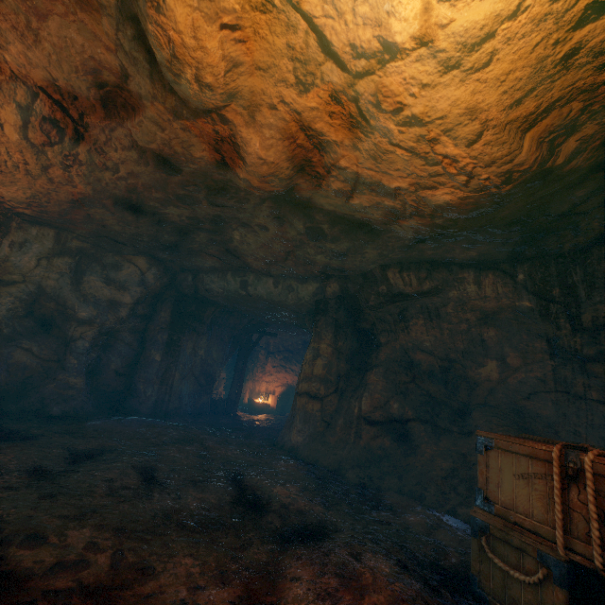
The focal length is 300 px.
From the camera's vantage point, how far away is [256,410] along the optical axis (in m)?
17.6

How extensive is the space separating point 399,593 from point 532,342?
6.11 metres

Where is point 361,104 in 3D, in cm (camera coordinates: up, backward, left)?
(206, -314, -61)

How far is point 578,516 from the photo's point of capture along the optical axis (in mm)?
2736

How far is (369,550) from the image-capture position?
146 inches

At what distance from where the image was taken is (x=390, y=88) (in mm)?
2828

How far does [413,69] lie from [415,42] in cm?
21

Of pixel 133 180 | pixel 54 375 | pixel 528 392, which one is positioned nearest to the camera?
pixel 133 180

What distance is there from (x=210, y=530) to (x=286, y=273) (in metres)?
6.96

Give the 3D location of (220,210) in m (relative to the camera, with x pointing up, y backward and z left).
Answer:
(1.92, -6.31, 1.71)

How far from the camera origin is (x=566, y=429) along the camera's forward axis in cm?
617

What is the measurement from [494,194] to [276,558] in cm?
494

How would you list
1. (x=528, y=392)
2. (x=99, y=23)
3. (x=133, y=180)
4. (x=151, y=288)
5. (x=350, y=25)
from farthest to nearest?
1. (x=151, y=288)
2. (x=528, y=392)
3. (x=133, y=180)
4. (x=99, y=23)
5. (x=350, y=25)

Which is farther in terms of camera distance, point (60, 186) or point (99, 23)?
point (60, 186)

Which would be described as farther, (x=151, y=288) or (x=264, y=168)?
(x=151, y=288)

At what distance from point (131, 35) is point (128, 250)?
22.0 ft

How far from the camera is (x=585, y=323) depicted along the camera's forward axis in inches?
227

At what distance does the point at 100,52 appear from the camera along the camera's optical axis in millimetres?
3398

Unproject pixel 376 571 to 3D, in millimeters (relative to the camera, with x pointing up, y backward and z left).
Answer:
(-2836, -3189, -782)

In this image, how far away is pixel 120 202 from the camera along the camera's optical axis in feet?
20.2

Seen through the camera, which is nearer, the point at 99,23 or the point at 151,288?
the point at 99,23

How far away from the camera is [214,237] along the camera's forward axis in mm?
8109

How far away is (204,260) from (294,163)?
6.36m
